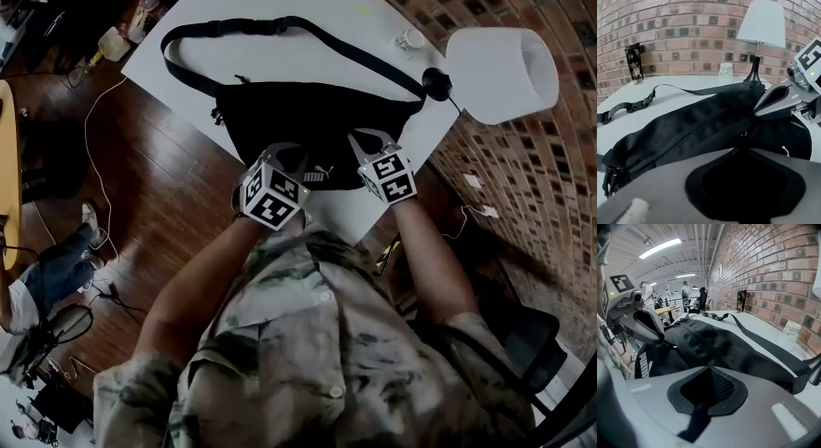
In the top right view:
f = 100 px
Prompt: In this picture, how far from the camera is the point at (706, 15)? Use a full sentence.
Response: The distance from the camera to the point at (706, 15) is 34.4 cm.

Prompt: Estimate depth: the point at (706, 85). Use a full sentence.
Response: The distance from the camera to the point at (706, 85) is 40.6 cm.

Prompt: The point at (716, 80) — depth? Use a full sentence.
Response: The range from the camera to the point at (716, 80) is 44.8 cm.

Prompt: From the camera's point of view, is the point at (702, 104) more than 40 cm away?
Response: nope

